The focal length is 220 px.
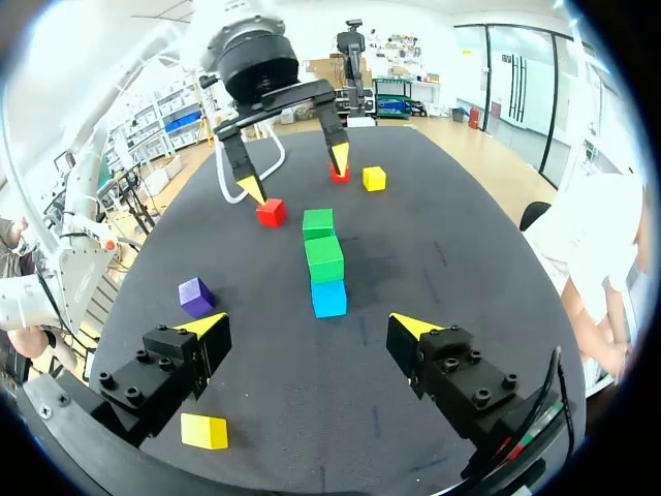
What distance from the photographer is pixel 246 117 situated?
7.65 inches

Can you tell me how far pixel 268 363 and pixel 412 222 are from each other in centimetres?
25.4

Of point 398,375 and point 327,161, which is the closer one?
point 398,375

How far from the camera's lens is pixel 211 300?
22.5 centimetres

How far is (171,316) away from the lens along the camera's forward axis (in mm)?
216

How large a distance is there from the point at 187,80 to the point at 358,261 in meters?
4.578

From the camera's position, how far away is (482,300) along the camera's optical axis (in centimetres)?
18.6

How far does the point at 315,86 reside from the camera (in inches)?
7.24

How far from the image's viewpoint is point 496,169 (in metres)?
1.858

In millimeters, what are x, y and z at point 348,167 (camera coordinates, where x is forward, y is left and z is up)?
(420, -65, 145)

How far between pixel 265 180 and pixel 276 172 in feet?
0.115

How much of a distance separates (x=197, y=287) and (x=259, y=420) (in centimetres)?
14.9

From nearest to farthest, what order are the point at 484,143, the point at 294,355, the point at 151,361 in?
1. the point at 151,361
2. the point at 294,355
3. the point at 484,143

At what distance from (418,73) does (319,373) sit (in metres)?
4.998

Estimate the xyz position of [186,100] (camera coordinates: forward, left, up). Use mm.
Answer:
(2968, 2454, 2644)

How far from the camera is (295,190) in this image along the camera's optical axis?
0.380 metres

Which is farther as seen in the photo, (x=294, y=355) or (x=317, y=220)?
(x=317, y=220)

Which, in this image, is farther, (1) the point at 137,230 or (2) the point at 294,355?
(1) the point at 137,230

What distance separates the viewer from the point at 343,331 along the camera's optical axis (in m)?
0.193

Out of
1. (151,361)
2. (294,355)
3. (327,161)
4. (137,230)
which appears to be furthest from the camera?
(137,230)

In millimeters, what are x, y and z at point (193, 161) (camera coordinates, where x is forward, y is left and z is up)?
(2877, 1912, 1227)

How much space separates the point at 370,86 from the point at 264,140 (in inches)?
136.70

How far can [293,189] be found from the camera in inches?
15.07
